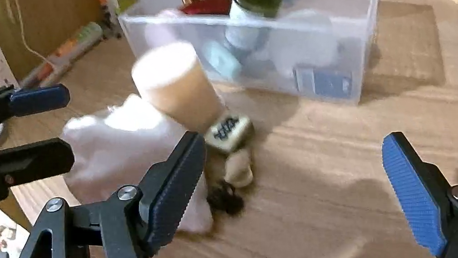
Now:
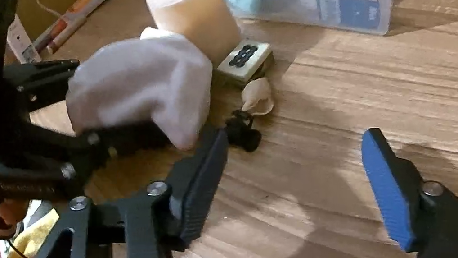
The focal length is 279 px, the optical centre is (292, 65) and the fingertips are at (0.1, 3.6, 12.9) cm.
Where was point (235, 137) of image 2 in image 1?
[218, 203]
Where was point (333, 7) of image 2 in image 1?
[308, 80]
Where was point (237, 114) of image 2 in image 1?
[222, 184]
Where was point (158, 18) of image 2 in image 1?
[143, 93]
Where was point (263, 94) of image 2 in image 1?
[245, 165]
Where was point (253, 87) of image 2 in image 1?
[235, 159]
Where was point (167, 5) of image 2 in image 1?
[152, 87]
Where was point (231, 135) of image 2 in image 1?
[214, 201]
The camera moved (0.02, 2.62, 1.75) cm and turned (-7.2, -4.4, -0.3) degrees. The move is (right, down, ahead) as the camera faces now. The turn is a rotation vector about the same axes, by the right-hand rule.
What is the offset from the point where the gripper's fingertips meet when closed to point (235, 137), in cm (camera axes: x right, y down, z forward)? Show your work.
Match in image 1: (218, 203)
Lens distortion: too large to triangulate
Estimated depth ≈ 14.8 cm
Right of the camera ≈ -3.2 cm
Down from the camera ≈ 3.9 cm
From the fingertips = (right, down, depth) - fingertips = (-3.2, 3.9, 14.8) - (0.1, 3.6, 12.9) = (-3.3, 0.3, 1.9) cm
If I closed now, would that point be between the fingertips? no
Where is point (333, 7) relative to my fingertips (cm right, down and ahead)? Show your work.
Match in image 1: (308, 80)
Lens distortion: small
With the camera's turn undone = (308, 80) rotated by (7.2, 4.4, 0.3) degrees = (330, 45)
Disparity in y = 45 - 7 = 38 px
Pixels from centre = 45 - 65 = -20 px
Depth = (focal length * move down - pixels from centre * move ahead) / disparity = (279 * 2.62 - (-20) * 1.75) / 38 = (730.98 - (-35)) / 38 = 765.98 / 38 = 20.2 cm
Right of the camera = (x - centre x) * depth / focal length = (333 - 292) * 20.2 / 279 = 3.0 cm
Down from the camera = (y - centre y) * depth / focal length = (7 - 65) * 20.2 / 279 = -4.2 cm
From the fingertips = (right, down, depth) - fingertips = (3.0, -4.2, 20.2) - (0.1, 3.6, 12.9) = (2.9, -7.8, 7.3) cm
If I closed now, would that point be between the fingertips? no
